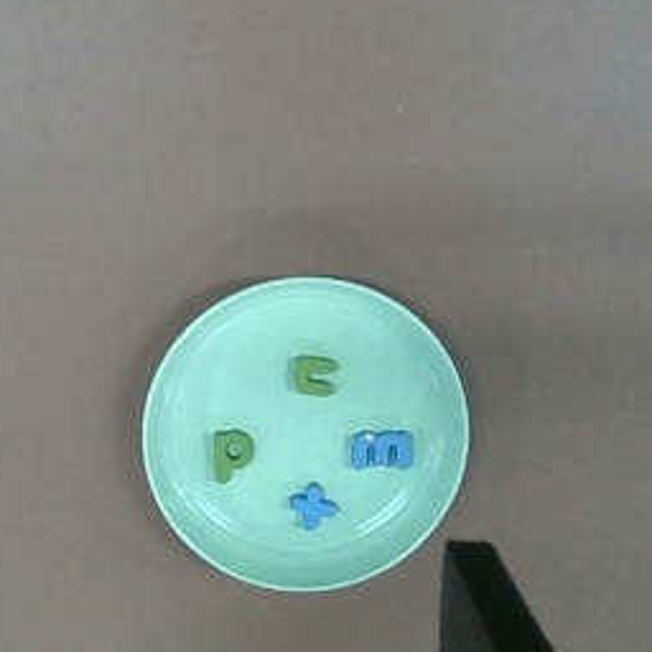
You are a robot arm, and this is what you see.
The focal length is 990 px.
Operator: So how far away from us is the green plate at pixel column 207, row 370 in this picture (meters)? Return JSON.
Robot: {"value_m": 0.62}
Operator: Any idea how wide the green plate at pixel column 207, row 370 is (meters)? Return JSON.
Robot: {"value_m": 0.20}
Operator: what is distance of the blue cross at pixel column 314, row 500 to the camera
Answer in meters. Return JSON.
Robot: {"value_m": 0.62}
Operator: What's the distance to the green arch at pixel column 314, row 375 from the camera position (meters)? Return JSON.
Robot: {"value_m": 0.62}
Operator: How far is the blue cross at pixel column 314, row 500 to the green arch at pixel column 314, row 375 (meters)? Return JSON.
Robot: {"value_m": 0.08}
